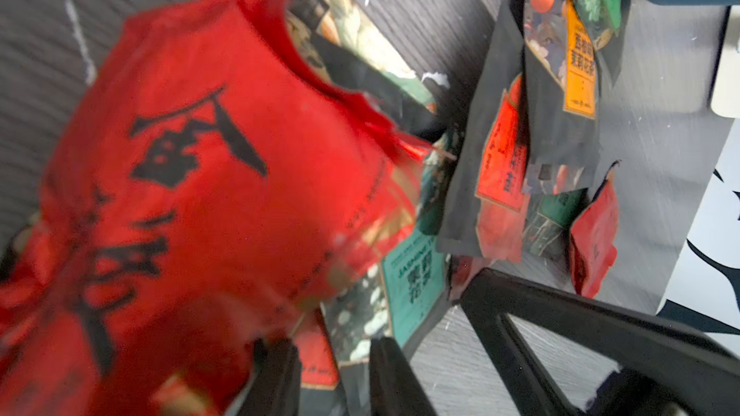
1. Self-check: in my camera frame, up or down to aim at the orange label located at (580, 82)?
Up
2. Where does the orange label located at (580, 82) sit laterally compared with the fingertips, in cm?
11 cm to the right
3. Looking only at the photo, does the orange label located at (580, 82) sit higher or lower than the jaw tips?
Higher
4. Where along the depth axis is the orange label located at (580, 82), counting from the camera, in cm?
Approx. 15 cm
